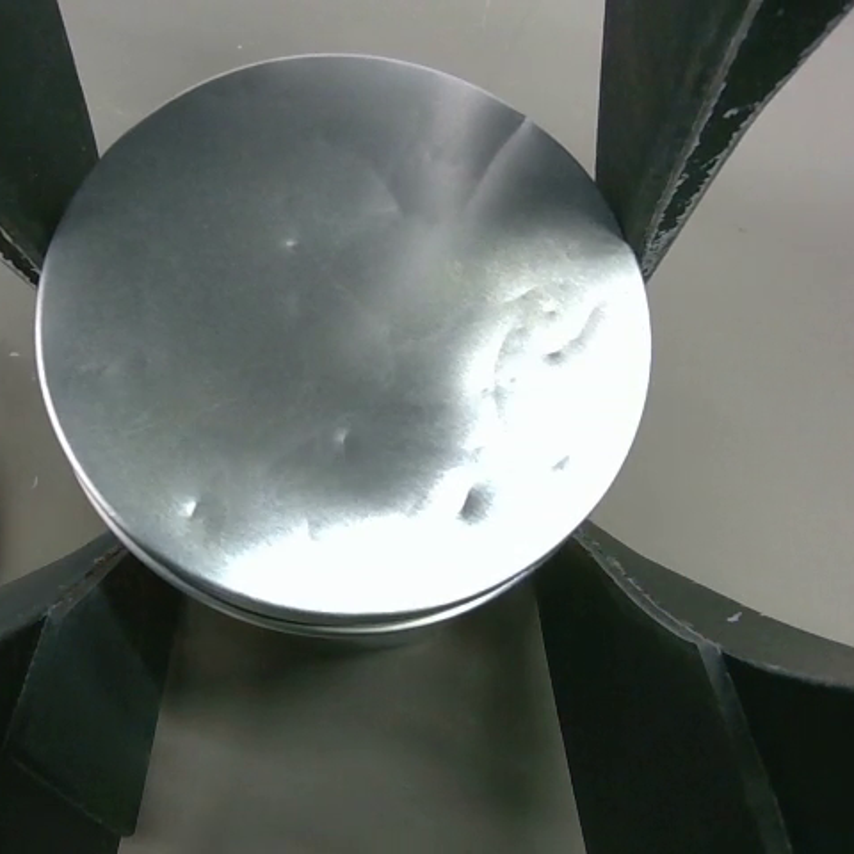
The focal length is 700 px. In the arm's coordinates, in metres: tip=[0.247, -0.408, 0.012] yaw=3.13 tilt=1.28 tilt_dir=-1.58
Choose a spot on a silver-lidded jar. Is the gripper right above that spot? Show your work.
Silver-lidded jar: pixel (346, 338)
Spot straight below the gripper: (357, 517)
Error right in the picture ≈ 0.000 m
Error up in the picture ≈ 0.006 m
Picture right, in the arm's axes = (cos(yaw), sin(yaw)) = (cos(3.13), sin(3.13)) = (-1.000, 0.012)
Picture up, in the arm's axes = (-sin(yaw), cos(yaw)) = (-0.012, -1.000)
Move = error right · picture right + error up · picture up = 0.000 · (-1.000, 0.012) + 0.006 · (-0.012, -1.000) = (0.000, -0.006) m
Target = tip + move = (0.247, -0.408) + (0.000, -0.006) = (0.247, -0.414) m
Distance to move = √(0.000² + (-0.006)²) = 0.006 m
Lined up (within 0.02 m)? 0.006 < 0.02, so yes
